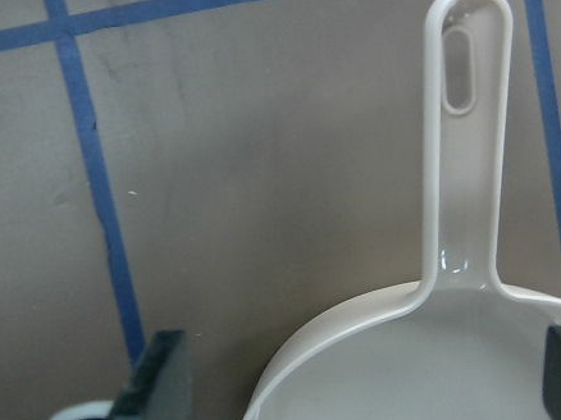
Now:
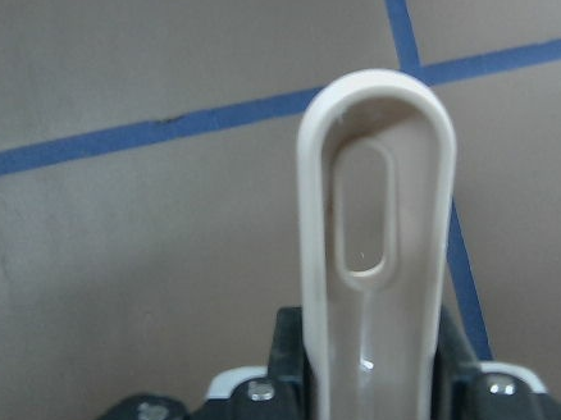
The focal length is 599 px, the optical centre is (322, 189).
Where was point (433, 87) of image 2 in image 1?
out of view
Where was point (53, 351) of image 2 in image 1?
[220, 161]
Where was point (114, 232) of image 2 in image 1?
[269, 66]
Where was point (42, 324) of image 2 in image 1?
[212, 139]
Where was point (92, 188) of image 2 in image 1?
[251, 28]
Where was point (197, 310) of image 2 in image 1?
[335, 134]
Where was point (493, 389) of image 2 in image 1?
on the gripper
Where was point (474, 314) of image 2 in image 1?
out of view
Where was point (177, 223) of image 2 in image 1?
[320, 61]
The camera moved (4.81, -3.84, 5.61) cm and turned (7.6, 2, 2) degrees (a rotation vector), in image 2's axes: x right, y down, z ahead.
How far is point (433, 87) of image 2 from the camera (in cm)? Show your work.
Match in image 1: out of view, so can't triangulate
Depth by eye ≈ 27.3 cm
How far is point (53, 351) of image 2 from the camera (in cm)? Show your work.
Match in image 1: (220, 161)
Lens distortion: small
Without the rotation = (220, 161) rotated by (-7.6, -2, -2) degrees = (198, 245)
Disparity in x = 198 − 53 = 145 px
Pixels from centre = 198 − 322 = -124 px
Depth = (focal length × move right − pixels from centre × move ahead) / disparity = (599 × 4.81 − (-124) × 5.61) / 145 = (2881.19 − (-695.64)) / 145 = 3576.83 / 145 = 24.7 cm
